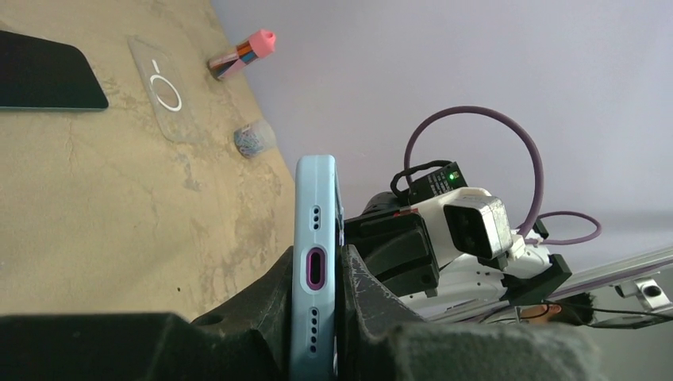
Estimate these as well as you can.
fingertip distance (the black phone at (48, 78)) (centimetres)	33
